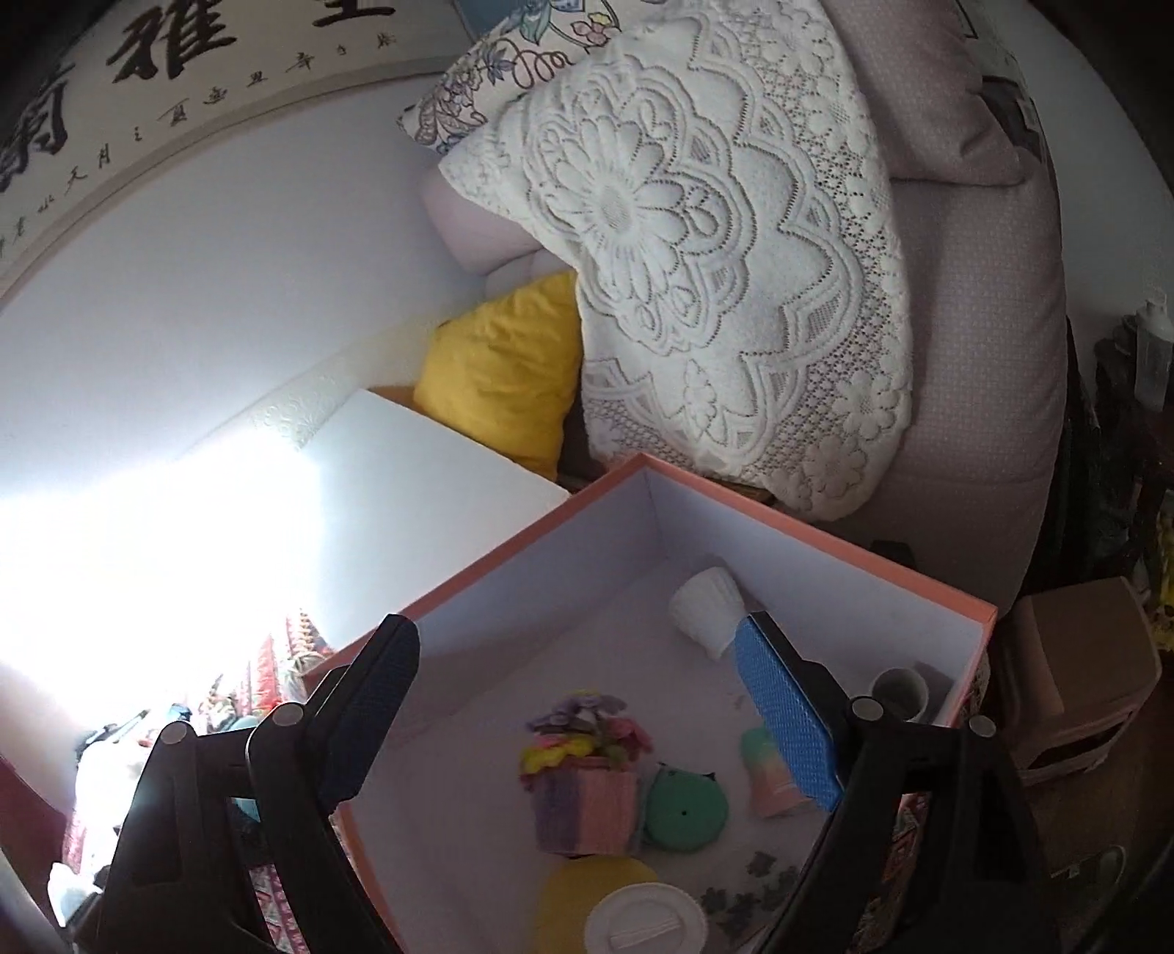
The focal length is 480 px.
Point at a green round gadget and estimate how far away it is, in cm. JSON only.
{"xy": [687, 808], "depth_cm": 25.8}
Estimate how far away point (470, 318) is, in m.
0.666
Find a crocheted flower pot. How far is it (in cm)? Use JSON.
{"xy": [584, 778], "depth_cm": 24.8}
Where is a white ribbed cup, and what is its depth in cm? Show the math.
Position in the image: (709, 613)
Opposite edges: (687, 636), (735, 582)
Size in pixels = √((735 − 687)² + (636 − 582)²) = 72 px
Actual size ≈ 6.1 cm
Depth = focal length × actual size ÷ size in pixels = 480 × 6.1 ÷ 72 = 40.7 cm
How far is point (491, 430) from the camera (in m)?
0.591
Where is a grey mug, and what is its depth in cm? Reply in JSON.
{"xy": [901, 694], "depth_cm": 23.0}
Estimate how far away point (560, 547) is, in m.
0.406
